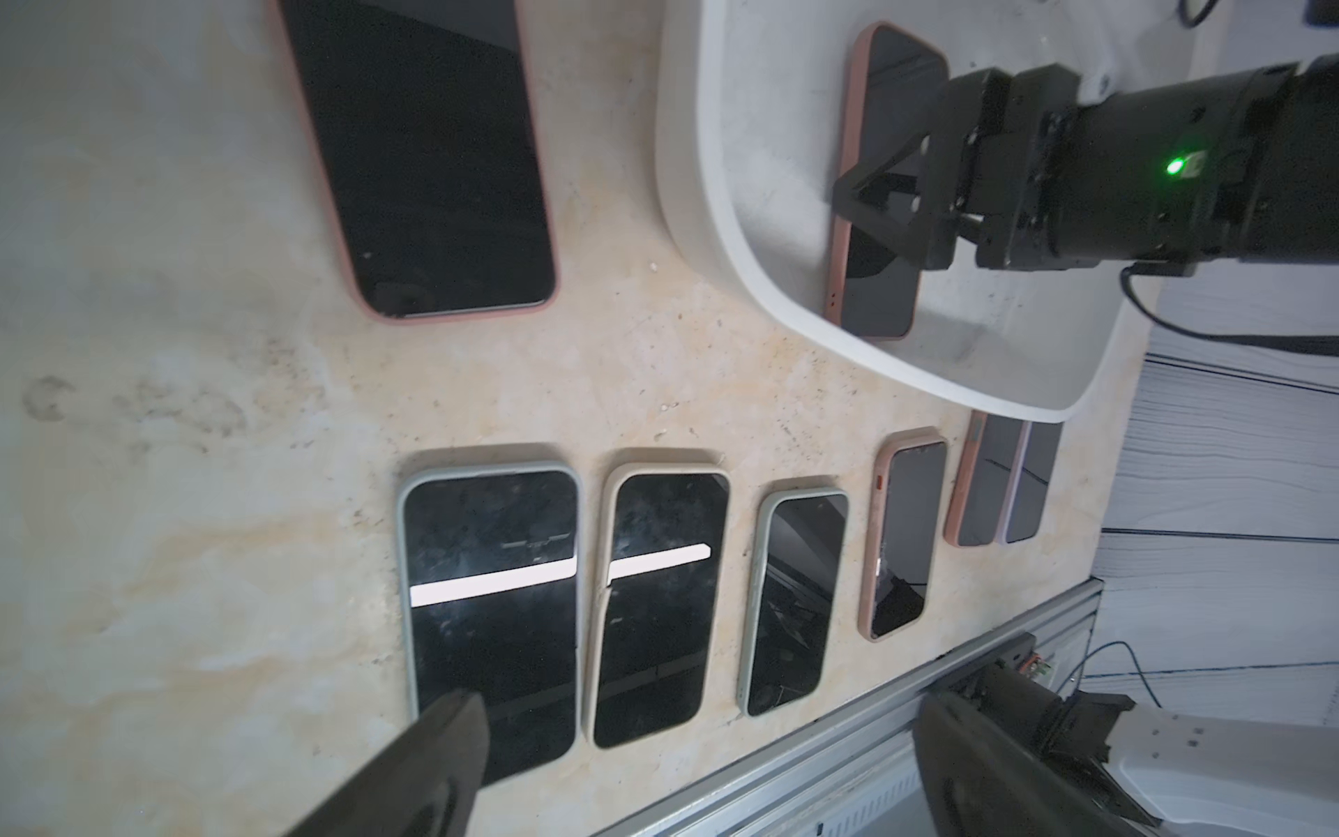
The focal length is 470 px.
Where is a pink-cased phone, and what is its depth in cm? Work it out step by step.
Pixel: (427, 159)
Edges: (323, 166), (533, 132)
Span in the image = sqrt((533 - 323)^2 + (166 - 132)^2) = 213 px
Real span ≈ 7.0 cm
Depth = focal length * real span / span in the image = 470 * 7.0 / 213 = 15.4 cm
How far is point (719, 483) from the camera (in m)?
0.256
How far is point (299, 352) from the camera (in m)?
0.161
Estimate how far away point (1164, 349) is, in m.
0.569
